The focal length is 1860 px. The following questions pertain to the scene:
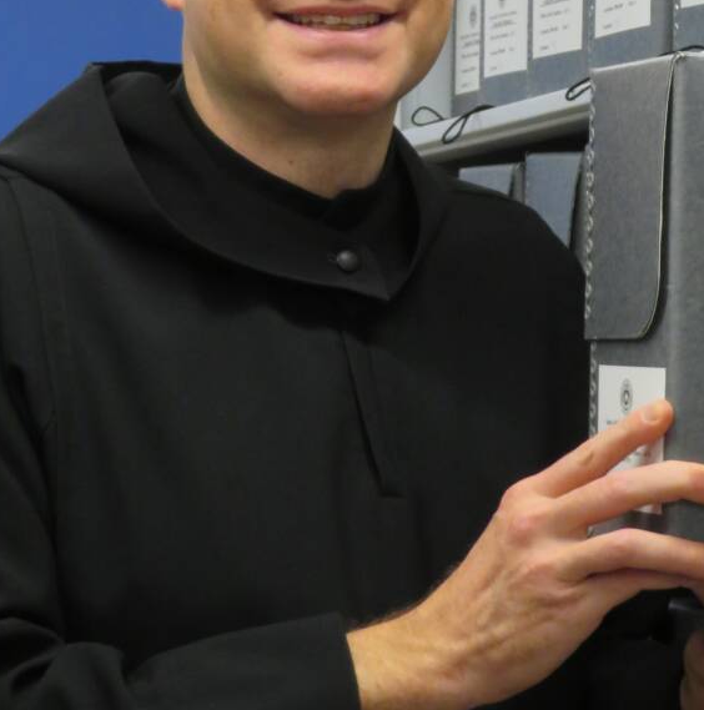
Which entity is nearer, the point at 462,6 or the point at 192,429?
the point at 192,429

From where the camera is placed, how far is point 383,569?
1.34 m

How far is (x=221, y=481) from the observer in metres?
1.31

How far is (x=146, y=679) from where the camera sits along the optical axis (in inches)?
46.9

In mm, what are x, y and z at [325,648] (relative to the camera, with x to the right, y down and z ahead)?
(-17, 184, 1185)

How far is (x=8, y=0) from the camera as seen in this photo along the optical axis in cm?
302

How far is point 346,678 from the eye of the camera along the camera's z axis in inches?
46.0

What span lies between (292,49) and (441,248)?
9.0 inches

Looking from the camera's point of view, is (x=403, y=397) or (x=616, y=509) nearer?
(x=616, y=509)

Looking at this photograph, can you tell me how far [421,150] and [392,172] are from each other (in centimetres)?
47

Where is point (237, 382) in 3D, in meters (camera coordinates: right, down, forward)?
(-0.08, 0.02, 1.34)

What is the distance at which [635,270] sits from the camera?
1.18 meters

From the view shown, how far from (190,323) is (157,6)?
5.98 ft

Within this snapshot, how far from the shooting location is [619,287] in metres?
1.20

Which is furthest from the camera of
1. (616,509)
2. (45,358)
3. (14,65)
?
(14,65)

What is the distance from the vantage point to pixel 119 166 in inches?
52.9

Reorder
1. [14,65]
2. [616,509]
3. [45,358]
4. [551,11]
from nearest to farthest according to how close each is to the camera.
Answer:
[616,509], [45,358], [551,11], [14,65]

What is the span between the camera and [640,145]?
118 cm

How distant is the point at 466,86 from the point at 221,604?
83 cm

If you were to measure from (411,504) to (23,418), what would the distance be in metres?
0.29

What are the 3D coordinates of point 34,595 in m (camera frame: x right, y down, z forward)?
(-0.20, 0.15, 1.22)

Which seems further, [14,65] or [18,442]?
[14,65]

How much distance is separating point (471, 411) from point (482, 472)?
0.05 m
